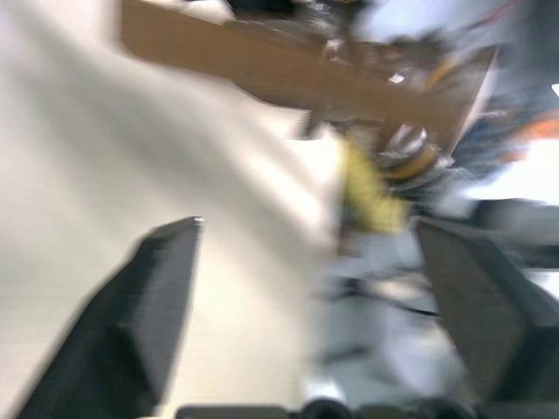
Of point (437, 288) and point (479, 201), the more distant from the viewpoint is point (479, 201).
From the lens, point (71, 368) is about 6 cm away.
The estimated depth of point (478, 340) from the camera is 7 cm.
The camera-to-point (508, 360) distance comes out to 6 cm.
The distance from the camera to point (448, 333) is 9 cm.
